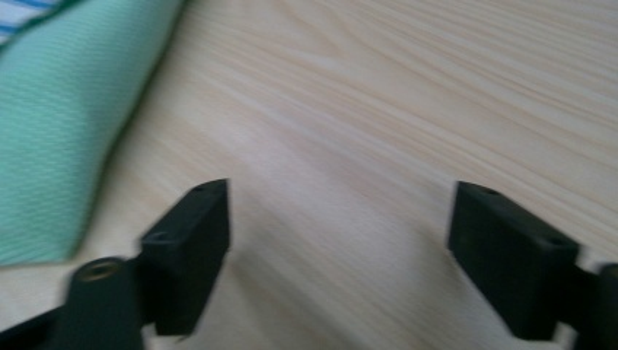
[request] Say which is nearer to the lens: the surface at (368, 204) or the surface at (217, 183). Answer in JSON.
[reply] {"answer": "surface at (217, 183)"}
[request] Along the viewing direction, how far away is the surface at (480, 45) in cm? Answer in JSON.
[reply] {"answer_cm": 15.7}
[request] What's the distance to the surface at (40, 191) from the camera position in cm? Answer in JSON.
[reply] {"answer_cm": 10.5}
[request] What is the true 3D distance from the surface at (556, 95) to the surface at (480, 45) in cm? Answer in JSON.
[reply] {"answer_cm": 4.1}
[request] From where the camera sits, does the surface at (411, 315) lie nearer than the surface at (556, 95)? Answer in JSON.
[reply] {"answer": true}
